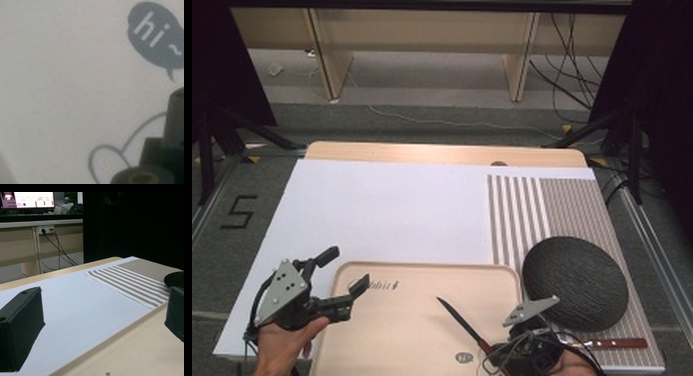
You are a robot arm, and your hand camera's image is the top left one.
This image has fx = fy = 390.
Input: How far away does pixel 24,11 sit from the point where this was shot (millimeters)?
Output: Pixel 24,11 sits about 176 mm away.
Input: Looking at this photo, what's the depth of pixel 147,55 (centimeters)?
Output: The depth is 14.3 cm.
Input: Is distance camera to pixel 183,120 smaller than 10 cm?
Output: Yes
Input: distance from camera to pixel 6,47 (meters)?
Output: It's roughly 0.177 m from the lens.
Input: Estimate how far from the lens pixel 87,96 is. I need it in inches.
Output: That's 6.0 in.
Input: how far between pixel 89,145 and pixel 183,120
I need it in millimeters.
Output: Somewhere around 72 mm.
